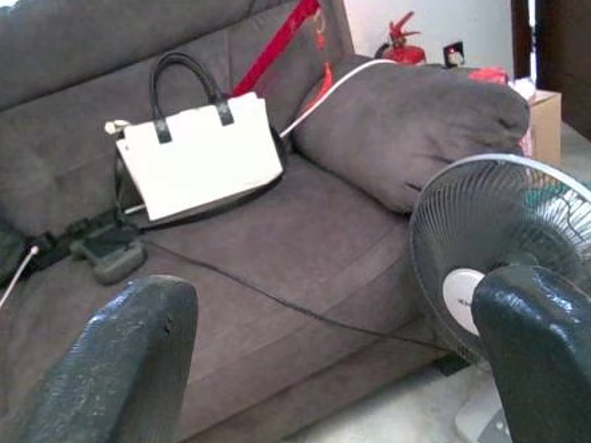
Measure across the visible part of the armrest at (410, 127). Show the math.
Actual size ≈ 31.8 cm
Opposite edges: (332, 171), (489, 84)
Apparent size = √((489 − 332)² + (171 − 84)²) = 179 px
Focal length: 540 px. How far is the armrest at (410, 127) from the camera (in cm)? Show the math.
Distance from the camera = focal length × actual size / apparent size = 540 × 31.8 / 179 = 95.9 cm
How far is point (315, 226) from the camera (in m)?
0.916
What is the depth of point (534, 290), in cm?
8.7
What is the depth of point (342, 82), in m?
1.158
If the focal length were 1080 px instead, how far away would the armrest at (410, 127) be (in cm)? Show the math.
Distance from the camera = focal length × actual size / apparent size = 1080 × 31.8 / 179 = 191.9 cm
